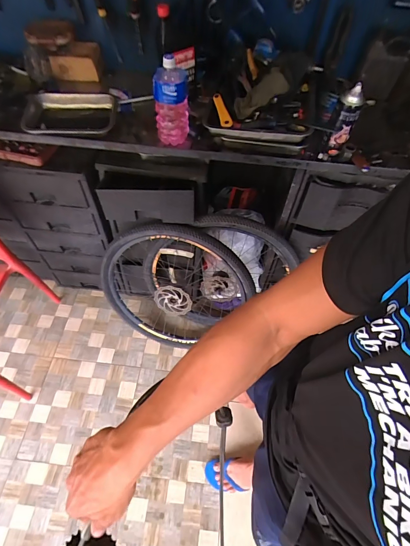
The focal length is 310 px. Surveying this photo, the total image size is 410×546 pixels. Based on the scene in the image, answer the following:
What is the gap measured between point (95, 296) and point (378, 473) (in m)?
1.513

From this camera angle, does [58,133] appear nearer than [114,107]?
Yes

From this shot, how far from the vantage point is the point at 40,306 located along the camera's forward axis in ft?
5.187

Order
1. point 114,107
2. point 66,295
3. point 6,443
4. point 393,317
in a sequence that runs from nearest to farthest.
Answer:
point 393,317
point 114,107
point 6,443
point 66,295

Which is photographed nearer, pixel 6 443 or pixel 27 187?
pixel 27 187

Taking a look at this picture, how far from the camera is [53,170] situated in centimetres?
98.1

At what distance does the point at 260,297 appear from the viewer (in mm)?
353

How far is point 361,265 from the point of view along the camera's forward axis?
0.879ft

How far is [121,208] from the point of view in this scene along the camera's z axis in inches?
40.90

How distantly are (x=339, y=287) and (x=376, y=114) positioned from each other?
3.423 ft

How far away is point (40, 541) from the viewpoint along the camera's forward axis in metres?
1.079

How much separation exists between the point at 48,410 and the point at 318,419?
129.8 cm

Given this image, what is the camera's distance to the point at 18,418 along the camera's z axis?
1287 millimetres

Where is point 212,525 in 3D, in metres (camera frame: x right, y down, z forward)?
(0.026, 0.894, 1.112)

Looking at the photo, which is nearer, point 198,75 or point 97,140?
point 97,140

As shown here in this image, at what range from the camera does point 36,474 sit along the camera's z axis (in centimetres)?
118.5

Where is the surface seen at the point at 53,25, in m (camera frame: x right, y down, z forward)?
(-0.490, -0.800, 1.015)

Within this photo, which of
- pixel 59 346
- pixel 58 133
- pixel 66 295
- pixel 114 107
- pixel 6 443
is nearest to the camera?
pixel 58 133

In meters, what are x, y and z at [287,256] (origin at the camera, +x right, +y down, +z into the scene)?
(0.299, -0.058, 1.138)

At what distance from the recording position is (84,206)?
3.597 ft

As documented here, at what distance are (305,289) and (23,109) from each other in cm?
104.3

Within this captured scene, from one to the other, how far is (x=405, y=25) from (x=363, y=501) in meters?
1.146

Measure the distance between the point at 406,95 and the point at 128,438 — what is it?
1.245m
